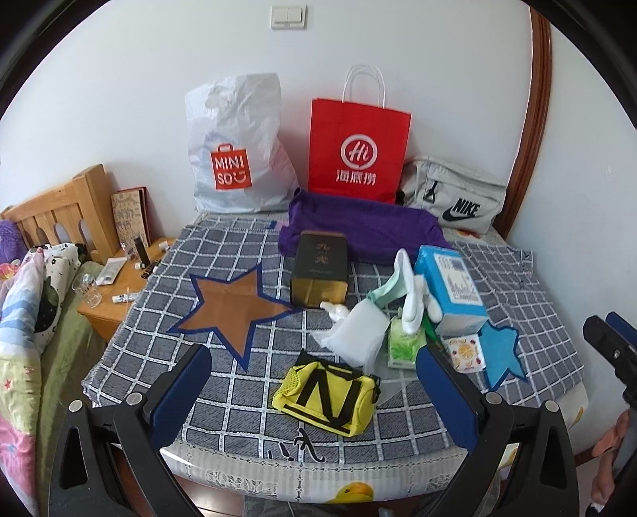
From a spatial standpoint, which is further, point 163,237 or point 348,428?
point 163,237

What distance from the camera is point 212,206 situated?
535 mm

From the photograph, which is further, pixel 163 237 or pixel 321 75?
pixel 163 237

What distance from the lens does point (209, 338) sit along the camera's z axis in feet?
0.999

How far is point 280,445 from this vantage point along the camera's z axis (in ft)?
0.685

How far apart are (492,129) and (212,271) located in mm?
882

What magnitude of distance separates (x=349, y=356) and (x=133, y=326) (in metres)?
0.317

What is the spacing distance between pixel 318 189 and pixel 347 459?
1.816 ft

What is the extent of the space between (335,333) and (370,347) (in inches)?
1.83

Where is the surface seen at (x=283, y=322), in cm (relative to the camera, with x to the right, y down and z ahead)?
(-4.4, 6.5, 34.0)

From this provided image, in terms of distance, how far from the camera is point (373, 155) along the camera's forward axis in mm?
506

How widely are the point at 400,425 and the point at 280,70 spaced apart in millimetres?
753

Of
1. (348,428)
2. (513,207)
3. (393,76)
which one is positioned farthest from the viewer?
(513,207)

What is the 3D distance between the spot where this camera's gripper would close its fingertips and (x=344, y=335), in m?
0.165

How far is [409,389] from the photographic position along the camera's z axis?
0.892 feet

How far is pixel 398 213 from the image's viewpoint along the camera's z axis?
0.578m

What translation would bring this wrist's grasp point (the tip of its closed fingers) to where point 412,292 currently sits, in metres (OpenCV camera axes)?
(0.107, -0.017, 0.122)

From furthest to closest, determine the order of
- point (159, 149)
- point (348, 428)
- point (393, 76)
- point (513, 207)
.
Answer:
point (513, 207)
point (159, 149)
point (393, 76)
point (348, 428)

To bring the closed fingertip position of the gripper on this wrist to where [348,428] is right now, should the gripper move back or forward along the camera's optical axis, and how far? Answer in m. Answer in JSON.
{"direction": "forward", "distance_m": 0.089}

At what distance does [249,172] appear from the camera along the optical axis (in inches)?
17.93

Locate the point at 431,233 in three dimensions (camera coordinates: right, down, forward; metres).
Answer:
(0.274, -0.101, 0.524)

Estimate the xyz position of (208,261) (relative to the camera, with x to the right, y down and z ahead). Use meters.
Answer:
(-0.196, -0.029, 0.423)

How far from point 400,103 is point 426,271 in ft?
1.575

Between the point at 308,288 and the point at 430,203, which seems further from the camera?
the point at 430,203

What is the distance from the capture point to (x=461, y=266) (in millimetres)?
377

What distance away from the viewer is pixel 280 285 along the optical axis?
0.388m

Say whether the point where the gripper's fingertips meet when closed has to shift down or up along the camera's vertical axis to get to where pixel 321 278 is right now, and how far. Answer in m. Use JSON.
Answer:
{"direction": "up", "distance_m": 0.033}
